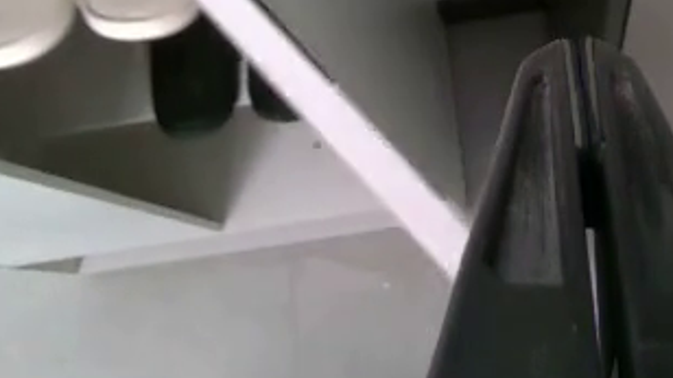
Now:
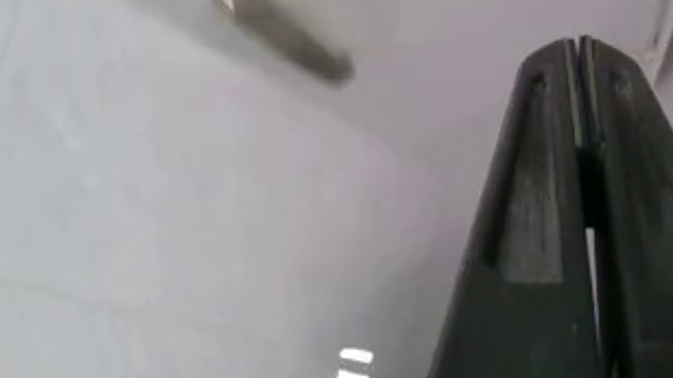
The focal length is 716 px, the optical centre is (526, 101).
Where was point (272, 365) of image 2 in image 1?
out of view
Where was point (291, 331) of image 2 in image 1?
out of view
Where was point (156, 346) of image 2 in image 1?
out of view
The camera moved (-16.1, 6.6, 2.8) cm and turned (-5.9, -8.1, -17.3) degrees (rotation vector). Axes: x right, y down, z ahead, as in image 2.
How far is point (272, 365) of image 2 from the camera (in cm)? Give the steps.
In image 1: out of view, so can't triangulate
Estimated depth ≈ 106.1 cm
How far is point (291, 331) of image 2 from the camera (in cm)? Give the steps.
In image 1: out of view, so can't triangulate
Estimated depth ≈ 106.8 cm
